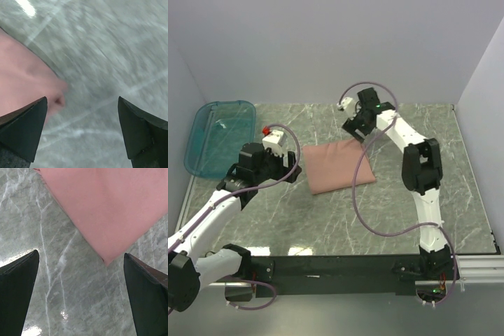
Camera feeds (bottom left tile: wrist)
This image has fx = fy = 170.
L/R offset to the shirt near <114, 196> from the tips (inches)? 2.1 in to the right
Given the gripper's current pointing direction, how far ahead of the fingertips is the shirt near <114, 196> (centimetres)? 18.3 cm
